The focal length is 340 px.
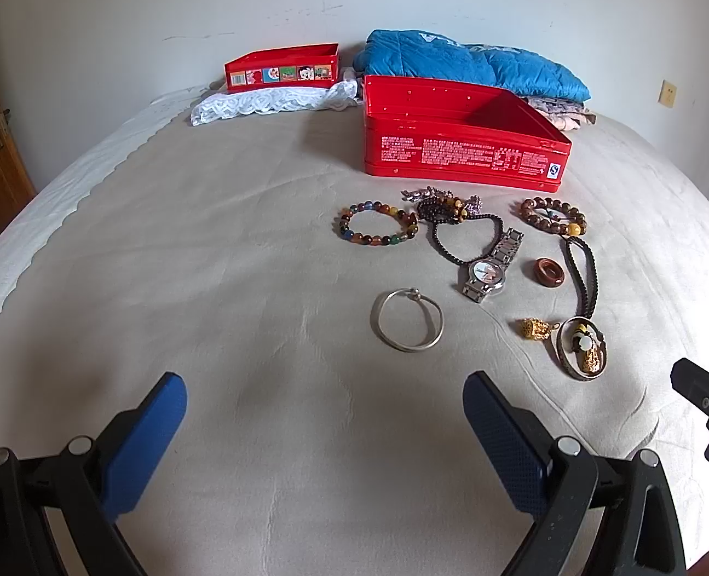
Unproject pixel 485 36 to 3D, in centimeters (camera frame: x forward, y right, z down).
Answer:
(64.5, 36.0, -64.7)

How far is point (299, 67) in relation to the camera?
54.0 centimetres

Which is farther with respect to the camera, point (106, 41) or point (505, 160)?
point (106, 41)

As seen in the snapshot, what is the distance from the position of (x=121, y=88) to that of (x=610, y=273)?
122.5cm

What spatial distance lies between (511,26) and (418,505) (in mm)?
997

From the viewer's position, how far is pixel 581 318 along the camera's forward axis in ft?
0.71

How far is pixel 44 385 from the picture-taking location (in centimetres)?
17.0

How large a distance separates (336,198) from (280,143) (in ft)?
0.56

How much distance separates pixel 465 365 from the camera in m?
0.20

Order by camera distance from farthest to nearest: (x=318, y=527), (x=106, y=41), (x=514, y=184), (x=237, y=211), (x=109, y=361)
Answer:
1. (x=106, y=41)
2. (x=514, y=184)
3. (x=237, y=211)
4. (x=109, y=361)
5. (x=318, y=527)

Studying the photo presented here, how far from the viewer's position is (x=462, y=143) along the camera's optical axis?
0.32 metres

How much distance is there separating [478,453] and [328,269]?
6.64 inches

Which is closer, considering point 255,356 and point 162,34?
point 255,356

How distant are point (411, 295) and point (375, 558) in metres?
0.17

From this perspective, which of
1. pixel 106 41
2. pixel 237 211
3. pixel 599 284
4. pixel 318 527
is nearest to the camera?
pixel 318 527

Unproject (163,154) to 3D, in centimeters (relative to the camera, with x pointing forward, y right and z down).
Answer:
(43.2, -29.3, -20.9)

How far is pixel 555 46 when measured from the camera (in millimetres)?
622

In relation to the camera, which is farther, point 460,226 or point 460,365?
point 460,226

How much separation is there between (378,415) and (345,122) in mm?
445

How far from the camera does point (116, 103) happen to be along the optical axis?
74.9 cm

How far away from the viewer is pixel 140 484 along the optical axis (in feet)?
0.21

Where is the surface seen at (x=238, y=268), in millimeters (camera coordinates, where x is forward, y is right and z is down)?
(258, -92, -16)

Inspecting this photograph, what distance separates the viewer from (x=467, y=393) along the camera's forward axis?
0.11 meters
